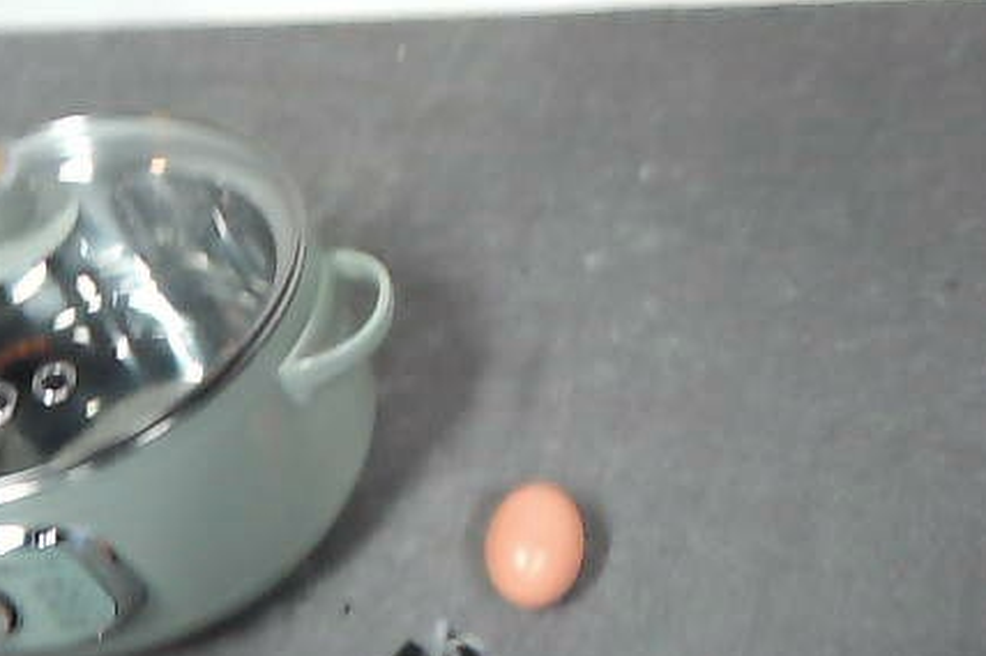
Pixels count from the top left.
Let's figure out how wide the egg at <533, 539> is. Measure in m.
0.043 m
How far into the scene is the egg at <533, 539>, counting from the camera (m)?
0.436 m
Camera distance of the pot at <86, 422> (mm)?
527 mm
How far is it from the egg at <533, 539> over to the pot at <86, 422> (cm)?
24.3 cm
